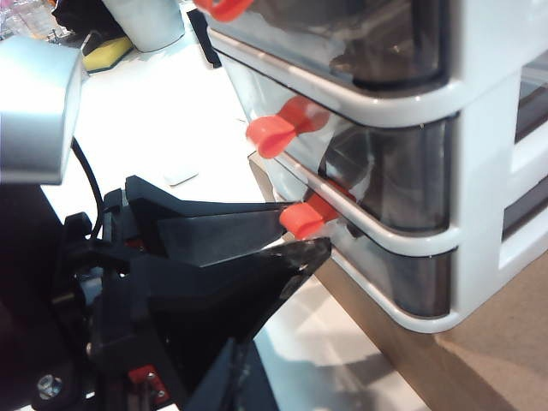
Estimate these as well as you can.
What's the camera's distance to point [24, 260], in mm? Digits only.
129
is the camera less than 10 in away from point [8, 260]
yes
